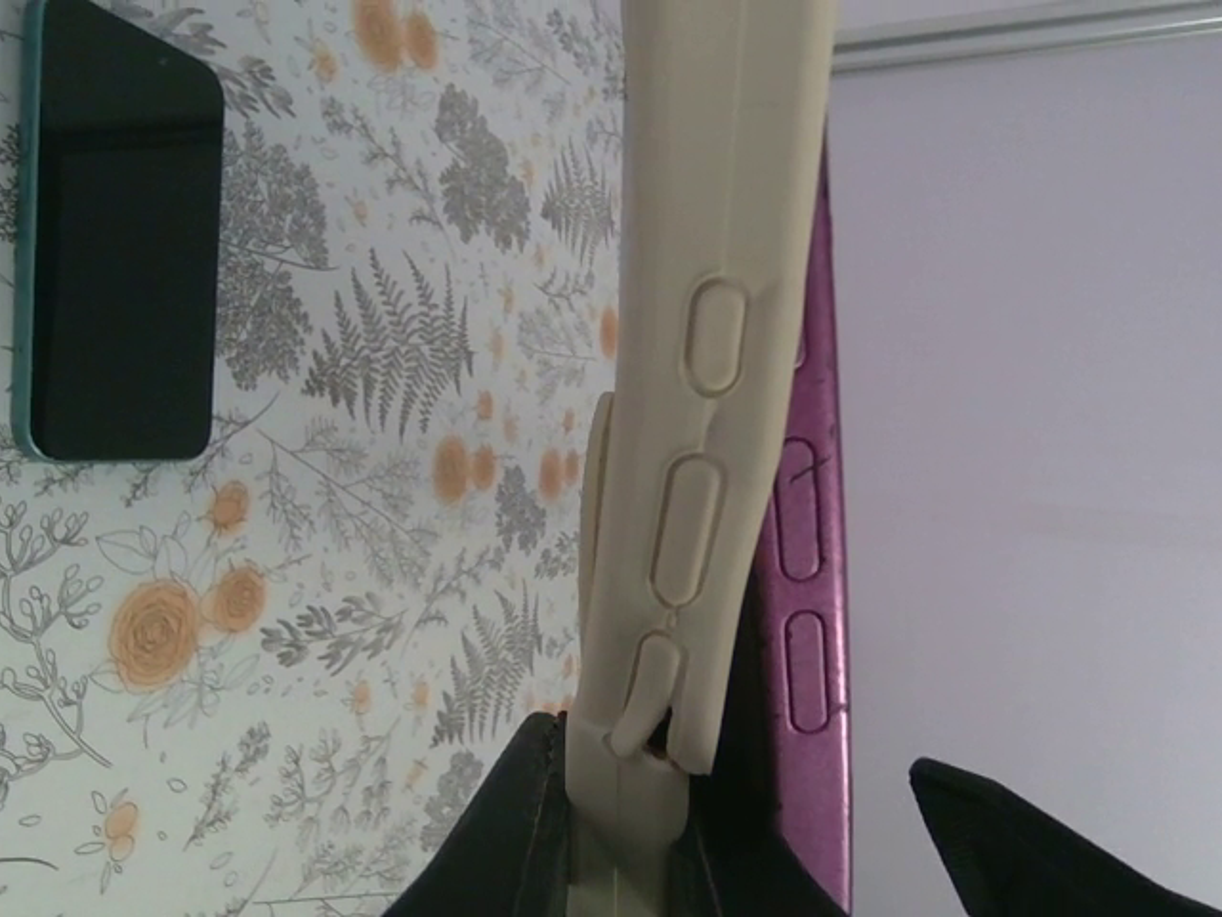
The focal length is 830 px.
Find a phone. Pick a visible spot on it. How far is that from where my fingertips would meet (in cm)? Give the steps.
Where the fingertips would meet: pixel (619, 755), depth: about 9.5 cm
Phone: pixel (119, 94), depth: about 27.1 cm
Ahead = object depth - fingertip depth = 27.1 - 9.5 = 17.6 cm
Right of the fingertips: about -16.2 cm
Down from the fingertips: about -15.4 cm
Total distance = sqrt(ahead^2 + right^2 + down^2) = sqrt(17.6^2 + (-16.2)^2 + (-15.4)^2) = 28.4 cm
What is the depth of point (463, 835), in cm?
6.3
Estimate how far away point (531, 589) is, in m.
0.608
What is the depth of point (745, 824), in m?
0.064
